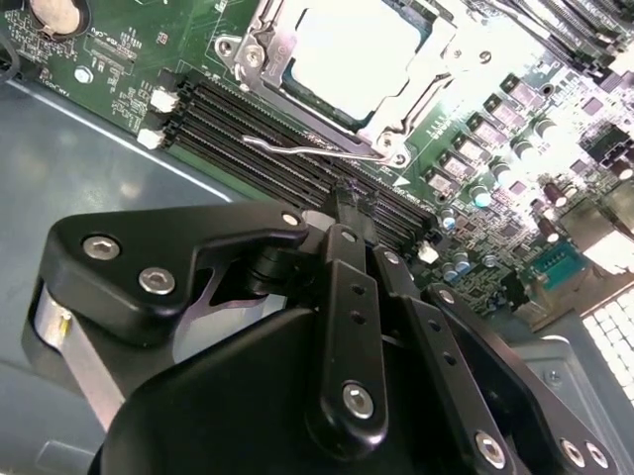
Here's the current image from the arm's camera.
If I'm looking through this camera, how far away is the point at (x=34, y=26), in millimetres? Digits only.
Answer: 169
What's the camera depth reading for the point at (x=372, y=179), in millimetres? Digits only.
Answer: 198
How far from the camera would you say the point at (x=408, y=142) is, in millimetres? Digits only.
Answer: 186
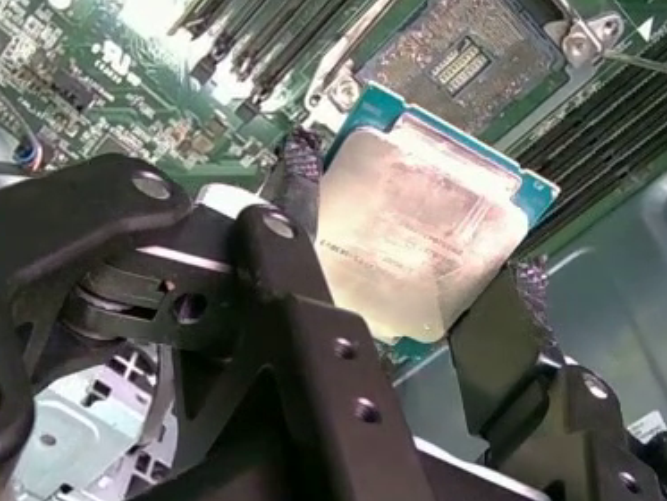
If I'm looking through this camera, how far away is the point at (x=624, y=392), in millimetres? Digits only.
Answer: 229
What's the camera depth reading for the point at (x=40, y=297), in millimetres? Digits only.
Answer: 83
How far from the camera would you say the point at (x=426, y=246) is, in millimetres? Digits only.
Answer: 145
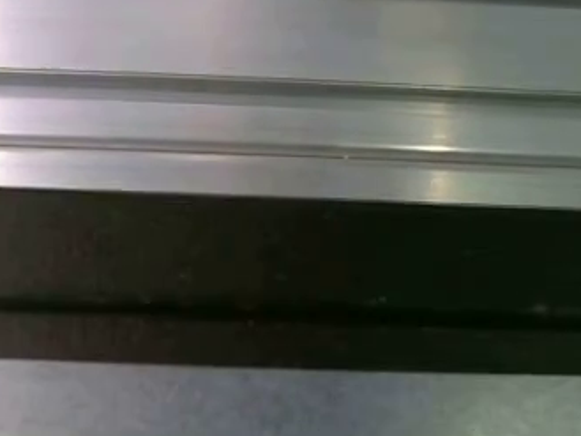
If I'm looking through this camera, how far away is the point at (x=322, y=48), in millimetres? Digits only.
Answer: 243
What's the camera depth reading for the point at (x=369, y=101), in millimetres? Digits only.
Answer: 243
How far from the camera would you say the point at (x=498, y=191) is, in millimetres? Digits only.
Answer: 244
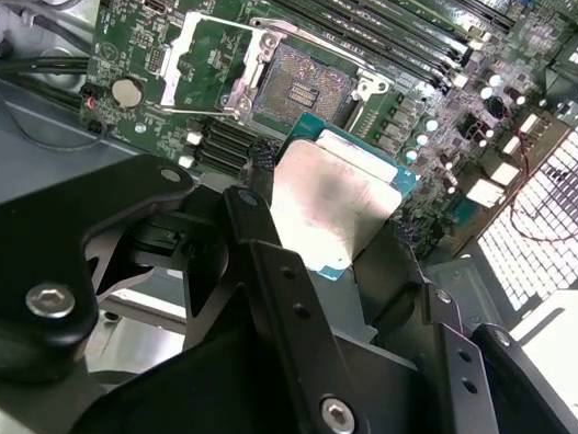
If I'm looking through this camera, how far away is the point at (x=539, y=149), in millimetres? Digits only.
Answer: 300
What's the camera depth reading for the point at (x=351, y=178), in millimetres? Digits only.
Answer: 141
How far from the camera would you say the point at (x=387, y=339) is, in millimetres? Digits only.
Answer: 113
